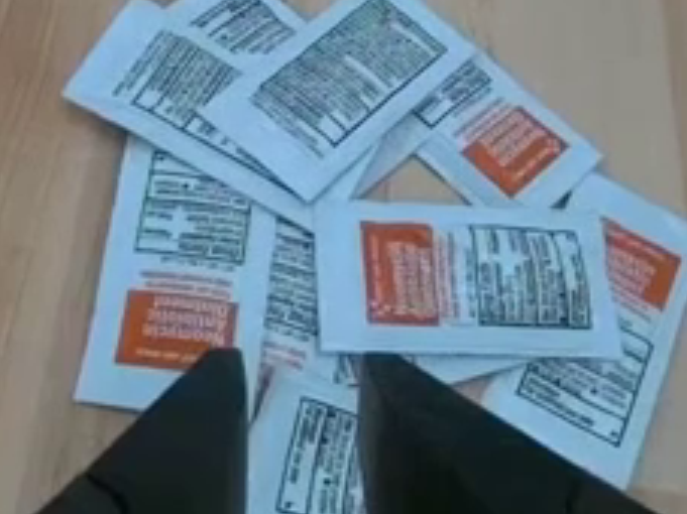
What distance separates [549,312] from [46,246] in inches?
4.01

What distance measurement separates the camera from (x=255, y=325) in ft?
0.624

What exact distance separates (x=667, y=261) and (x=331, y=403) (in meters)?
0.082

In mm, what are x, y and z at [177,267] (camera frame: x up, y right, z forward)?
(-2, -33, 192)

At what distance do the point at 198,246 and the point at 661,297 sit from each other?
0.098 metres

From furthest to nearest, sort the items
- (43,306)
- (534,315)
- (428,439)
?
(534,315), (43,306), (428,439)

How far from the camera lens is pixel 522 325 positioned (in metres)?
0.204

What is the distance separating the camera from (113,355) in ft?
0.600

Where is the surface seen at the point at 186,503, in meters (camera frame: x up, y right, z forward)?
(-0.018, -0.011, 0.070)

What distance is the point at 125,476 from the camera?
0.074 metres

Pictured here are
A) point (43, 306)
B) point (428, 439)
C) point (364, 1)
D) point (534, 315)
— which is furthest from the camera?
point (364, 1)

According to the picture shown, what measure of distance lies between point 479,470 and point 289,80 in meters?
0.148

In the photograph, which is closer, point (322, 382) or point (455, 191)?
point (322, 382)

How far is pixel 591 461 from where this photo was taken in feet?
0.648

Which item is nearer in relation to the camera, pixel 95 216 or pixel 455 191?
pixel 95 216

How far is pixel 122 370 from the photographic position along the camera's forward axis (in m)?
0.182

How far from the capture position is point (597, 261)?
0.703 feet

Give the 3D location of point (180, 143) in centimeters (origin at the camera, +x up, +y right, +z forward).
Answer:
(2.4, -3.4, 20.2)

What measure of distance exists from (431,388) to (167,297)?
101 mm

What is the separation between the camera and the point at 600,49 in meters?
0.245

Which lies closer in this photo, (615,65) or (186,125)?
(186,125)

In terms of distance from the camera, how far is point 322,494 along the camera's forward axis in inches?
7.12
